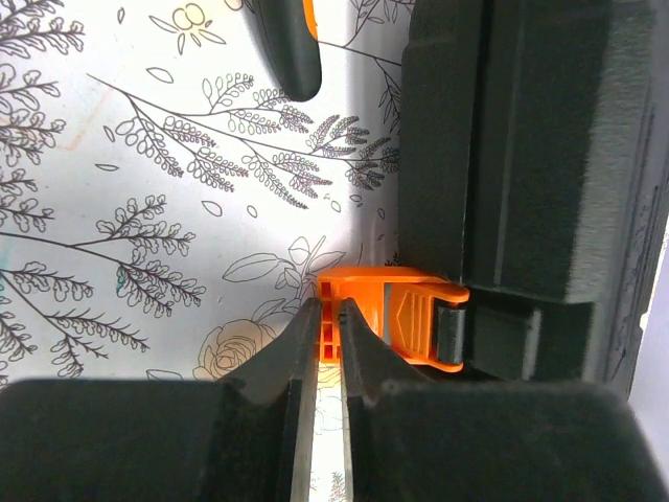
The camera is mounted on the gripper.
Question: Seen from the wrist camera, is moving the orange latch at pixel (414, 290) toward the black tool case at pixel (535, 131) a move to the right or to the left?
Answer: Right

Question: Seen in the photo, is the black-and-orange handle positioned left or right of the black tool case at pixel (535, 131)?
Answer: Left

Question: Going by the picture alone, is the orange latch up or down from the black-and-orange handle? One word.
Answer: Down

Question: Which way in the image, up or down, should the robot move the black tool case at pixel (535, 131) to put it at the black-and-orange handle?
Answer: Up

